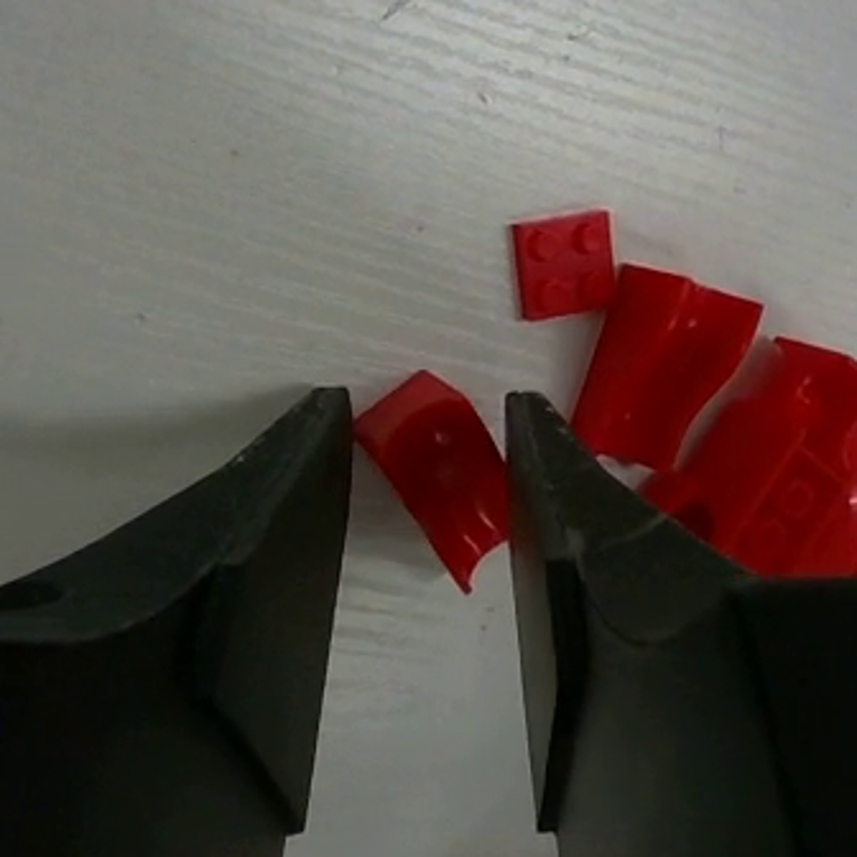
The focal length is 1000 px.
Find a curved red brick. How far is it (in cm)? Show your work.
Location: (445, 473)
Edges: (390, 390), (499, 544)
Size in pixels = sqrt((499 - 390)^2 + (544 - 390)^2) = 189 px
Actual size: about 3.0 cm
Depth = focal length * actual size / size in pixels = 1000 * 3.0 / 189 = 15.9 cm
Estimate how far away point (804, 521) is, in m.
0.164
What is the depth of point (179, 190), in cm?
13.9
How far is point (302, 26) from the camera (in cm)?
14.2
